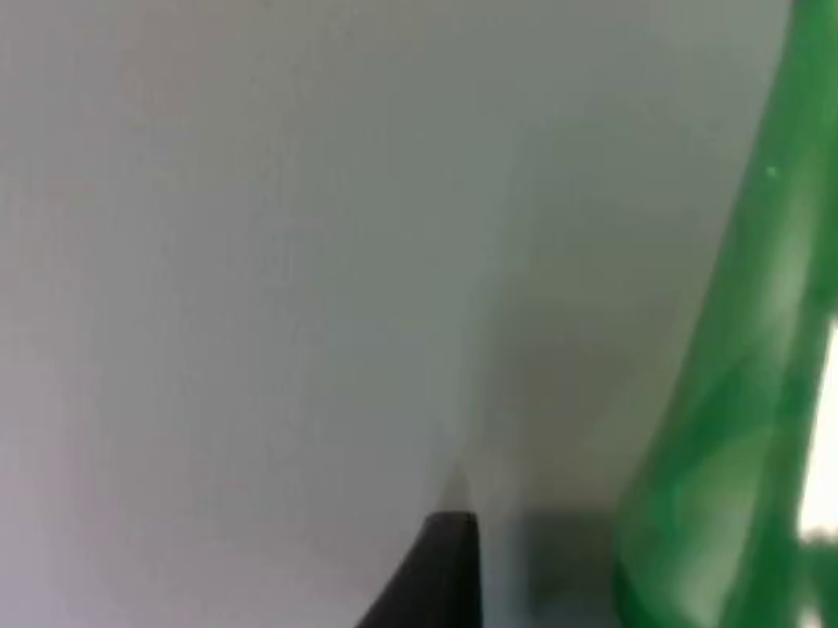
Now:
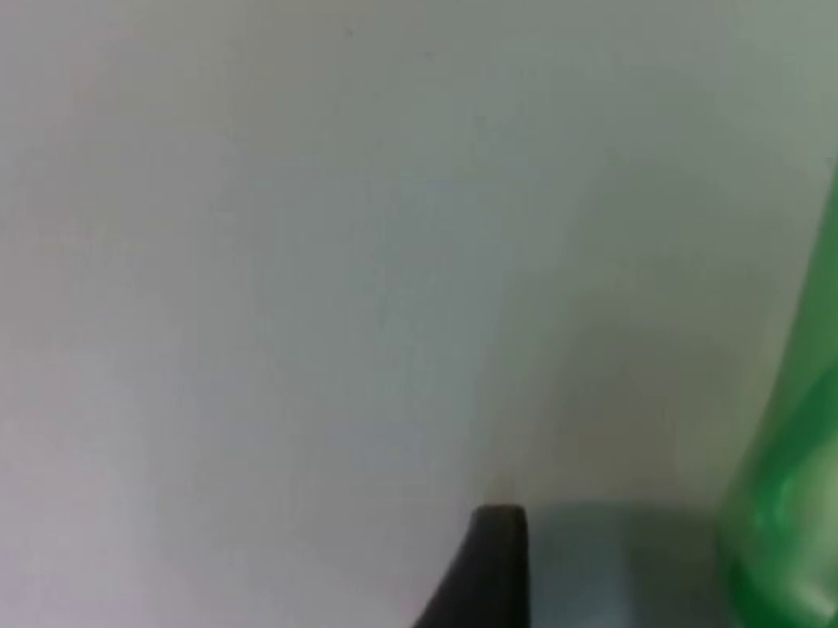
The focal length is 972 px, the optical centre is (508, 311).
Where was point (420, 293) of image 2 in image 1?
[332, 305]
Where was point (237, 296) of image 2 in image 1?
[160, 300]
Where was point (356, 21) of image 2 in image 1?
[282, 54]
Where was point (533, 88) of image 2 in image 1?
[443, 124]
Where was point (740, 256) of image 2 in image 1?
[624, 284]
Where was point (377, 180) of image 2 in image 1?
[296, 200]
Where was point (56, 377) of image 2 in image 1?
out of view
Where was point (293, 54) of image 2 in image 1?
[221, 81]
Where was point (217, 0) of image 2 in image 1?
[150, 28]
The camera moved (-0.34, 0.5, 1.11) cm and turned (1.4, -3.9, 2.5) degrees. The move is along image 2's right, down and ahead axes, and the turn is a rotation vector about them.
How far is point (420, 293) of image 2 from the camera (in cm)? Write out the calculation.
Same point in image 1: (332, 305)
Lens distortion: small
With the camera's turn undone = (332, 305) rotated by (-1.4, 3.9, -2.5) degrees = (400, 335)
Shift in y = 335 - 293 = 42 px
Pixels from centre = 335 - 311 = 24 px
Depth = (focal length · move down - pixels from centre · move ahead) / shift = (972 · 0.5 - 24 · 1.11) / 42 = (486 - 26.64) / 42 = 459.36 / 42 = 10.9 cm
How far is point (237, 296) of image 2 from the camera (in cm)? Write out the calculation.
Same point in image 1: (160, 300)
Lens distortion: small
With the camera's turn undone = (160, 300) rotated by (-1.4, 3.9, -2.5) degrees = (233, 337)
Shift in y = 337 - 296 = 41 px
Pixels from centre = 337 - 311 = 26 px
Depth = (focal length · move down - pixels from centre · move ahead) / shift = (972 · 0.5 - 26 · 1.11) / 41 = (486 - 28.86) / 41 = 457.14 / 41 = 11.1 cm
